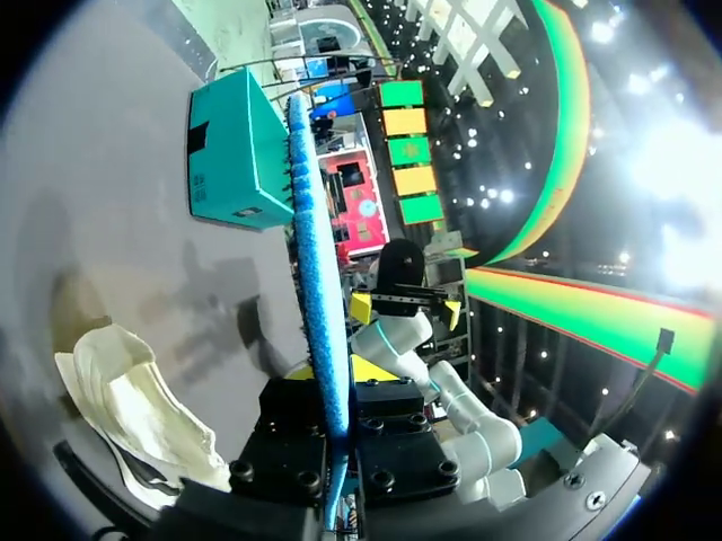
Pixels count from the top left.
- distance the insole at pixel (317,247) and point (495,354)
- around 683cm
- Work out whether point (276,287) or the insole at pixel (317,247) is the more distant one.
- point (276,287)
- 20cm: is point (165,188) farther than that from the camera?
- yes
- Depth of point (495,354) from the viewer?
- around 526cm
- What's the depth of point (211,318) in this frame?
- around 37cm
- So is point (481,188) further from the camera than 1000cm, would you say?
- no
